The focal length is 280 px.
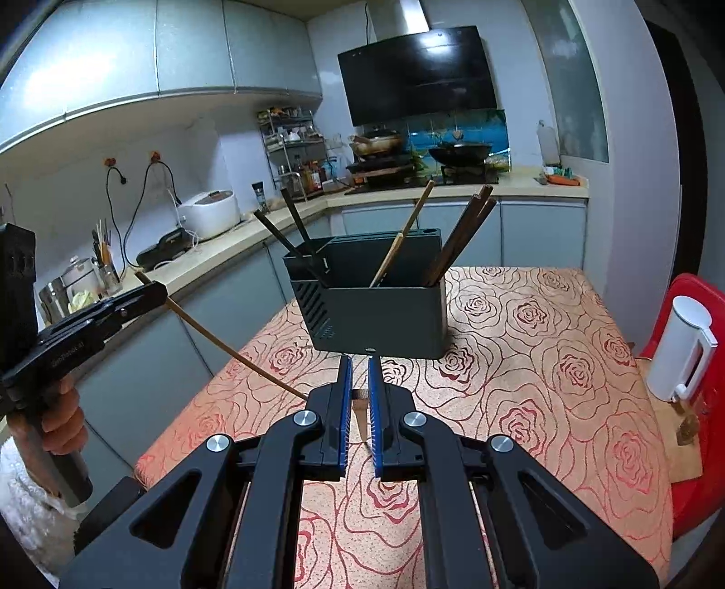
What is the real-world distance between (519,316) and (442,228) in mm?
798

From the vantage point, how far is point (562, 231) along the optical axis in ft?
2.908

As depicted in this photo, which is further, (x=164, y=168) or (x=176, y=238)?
(x=164, y=168)

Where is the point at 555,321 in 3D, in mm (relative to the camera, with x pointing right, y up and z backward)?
(312, -39, -366)

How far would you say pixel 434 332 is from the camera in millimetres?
348

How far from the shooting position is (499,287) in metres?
0.496

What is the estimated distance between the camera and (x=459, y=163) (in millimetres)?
1138

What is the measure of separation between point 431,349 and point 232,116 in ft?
4.916

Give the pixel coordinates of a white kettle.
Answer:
[679, 348]

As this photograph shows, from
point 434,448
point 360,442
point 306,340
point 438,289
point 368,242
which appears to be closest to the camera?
point 434,448

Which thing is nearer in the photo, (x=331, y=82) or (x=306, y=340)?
(x=306, y=340)

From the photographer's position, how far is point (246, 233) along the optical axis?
3.230ft

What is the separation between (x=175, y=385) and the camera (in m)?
0.663

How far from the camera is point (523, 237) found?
0.983 metres

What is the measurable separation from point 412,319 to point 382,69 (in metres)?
1.552

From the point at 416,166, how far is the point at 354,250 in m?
1.413

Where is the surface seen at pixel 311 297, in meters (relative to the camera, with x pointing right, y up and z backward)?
(-0.068, -0.001, -0.391)

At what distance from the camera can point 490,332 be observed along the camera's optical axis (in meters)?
0.390

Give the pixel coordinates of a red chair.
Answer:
(698, 408)
